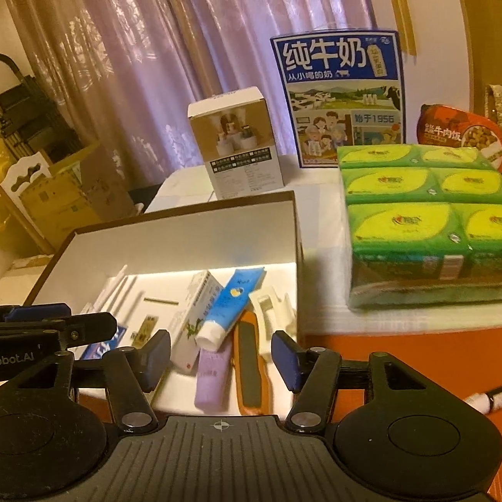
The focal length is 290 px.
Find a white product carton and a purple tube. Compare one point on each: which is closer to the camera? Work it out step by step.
White product carton: pixel (237, 143), depth ≈ 47.0 cm
Purple tube: pixel (210, 375), depth ≈ 29.2 cm
Comparison: 29.2 < 47.0
Closer to the camera: purple tube
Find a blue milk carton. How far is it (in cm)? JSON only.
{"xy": [338, 97], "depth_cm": 42.2}
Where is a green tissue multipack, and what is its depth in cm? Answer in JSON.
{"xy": [434, 216], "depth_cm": 24.9}
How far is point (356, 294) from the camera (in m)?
0.291
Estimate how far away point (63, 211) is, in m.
1.079
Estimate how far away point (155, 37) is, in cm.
107.9
